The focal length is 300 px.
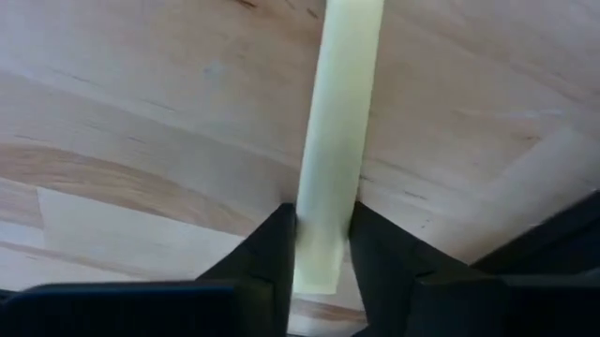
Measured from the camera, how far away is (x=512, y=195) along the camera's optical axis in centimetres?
9.3

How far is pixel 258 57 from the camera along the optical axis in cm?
6.2

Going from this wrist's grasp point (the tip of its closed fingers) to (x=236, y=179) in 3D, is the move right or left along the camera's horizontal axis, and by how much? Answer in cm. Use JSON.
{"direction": "left", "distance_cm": 2.8}

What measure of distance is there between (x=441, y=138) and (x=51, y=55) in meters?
0.088

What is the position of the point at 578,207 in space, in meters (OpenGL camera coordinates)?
(0.088, -0.013, -0.095)

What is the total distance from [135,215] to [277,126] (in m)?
0.058

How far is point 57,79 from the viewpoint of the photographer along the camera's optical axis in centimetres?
6.4

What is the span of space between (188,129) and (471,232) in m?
0.099

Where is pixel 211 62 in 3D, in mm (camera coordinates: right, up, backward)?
(-18, 21, -62)

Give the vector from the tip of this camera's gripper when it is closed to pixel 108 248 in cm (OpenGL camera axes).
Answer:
(-7.9, -1.1, 0.0)

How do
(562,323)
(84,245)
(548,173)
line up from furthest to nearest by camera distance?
(84,245)
(548,173)
(562,323)

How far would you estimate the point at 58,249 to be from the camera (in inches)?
4.32

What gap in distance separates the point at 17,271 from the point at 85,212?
0.057 m

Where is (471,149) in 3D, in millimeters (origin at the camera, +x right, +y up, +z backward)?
(46, 5, -80)

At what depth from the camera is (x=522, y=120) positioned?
0.242 ft

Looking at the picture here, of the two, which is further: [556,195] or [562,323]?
[556,195]

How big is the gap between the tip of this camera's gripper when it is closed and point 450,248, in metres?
0.048

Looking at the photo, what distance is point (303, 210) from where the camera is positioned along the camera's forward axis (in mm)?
88

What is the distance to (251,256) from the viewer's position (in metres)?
0.067

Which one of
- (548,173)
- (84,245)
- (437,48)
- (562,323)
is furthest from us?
(84,245)

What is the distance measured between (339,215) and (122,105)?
2.46 inches

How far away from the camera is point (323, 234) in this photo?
92 mm

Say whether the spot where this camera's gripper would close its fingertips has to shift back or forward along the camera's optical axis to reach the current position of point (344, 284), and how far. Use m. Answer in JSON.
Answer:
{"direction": "forward", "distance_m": 0.023}

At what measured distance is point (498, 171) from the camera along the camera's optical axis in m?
0.086

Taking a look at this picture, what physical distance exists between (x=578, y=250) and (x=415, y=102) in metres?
0.078

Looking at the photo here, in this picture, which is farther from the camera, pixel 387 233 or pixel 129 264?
pixel 129 264

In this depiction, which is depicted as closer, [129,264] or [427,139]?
[427,139]
